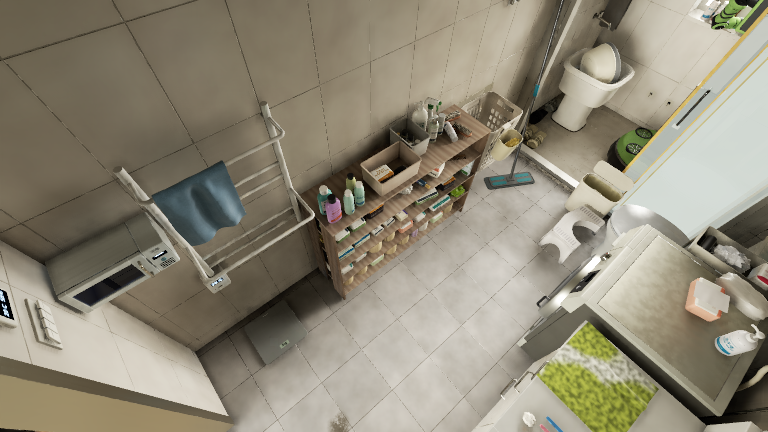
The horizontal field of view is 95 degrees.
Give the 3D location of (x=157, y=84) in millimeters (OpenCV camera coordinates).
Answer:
(-670, -389, 1051)

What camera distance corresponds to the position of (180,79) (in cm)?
108.4

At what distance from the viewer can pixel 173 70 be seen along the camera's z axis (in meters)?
1.054

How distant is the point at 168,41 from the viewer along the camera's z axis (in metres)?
0.996

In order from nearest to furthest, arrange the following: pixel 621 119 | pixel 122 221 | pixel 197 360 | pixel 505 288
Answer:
pixel 122 221
pixel 197 360
pixel 505 288
pixel 621 119

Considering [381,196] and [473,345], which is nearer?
[381,196]

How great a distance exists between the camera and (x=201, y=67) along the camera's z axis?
1101 millimetres

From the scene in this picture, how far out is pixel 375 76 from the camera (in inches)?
64.38

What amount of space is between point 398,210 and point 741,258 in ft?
5.320

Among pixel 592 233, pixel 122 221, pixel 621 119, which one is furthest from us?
pixel 621 119

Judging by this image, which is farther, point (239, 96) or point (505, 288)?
point (505, 288)

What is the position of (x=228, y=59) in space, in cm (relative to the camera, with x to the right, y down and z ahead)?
(-49.9, -50.2, 114.0)

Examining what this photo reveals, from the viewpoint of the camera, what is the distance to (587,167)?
3144 mm

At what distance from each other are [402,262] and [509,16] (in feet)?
5.512

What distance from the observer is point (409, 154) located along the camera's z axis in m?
1.890

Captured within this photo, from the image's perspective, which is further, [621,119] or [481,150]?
[621,119]

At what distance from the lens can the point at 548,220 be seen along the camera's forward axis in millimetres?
2817

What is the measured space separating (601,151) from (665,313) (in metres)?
2.148

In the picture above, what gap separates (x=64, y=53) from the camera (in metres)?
0.867

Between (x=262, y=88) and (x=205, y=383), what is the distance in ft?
5.478

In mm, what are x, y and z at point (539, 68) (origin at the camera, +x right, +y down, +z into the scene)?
(1142, -1083, 2609)

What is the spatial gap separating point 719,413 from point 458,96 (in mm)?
1921

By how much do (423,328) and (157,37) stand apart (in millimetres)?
2017
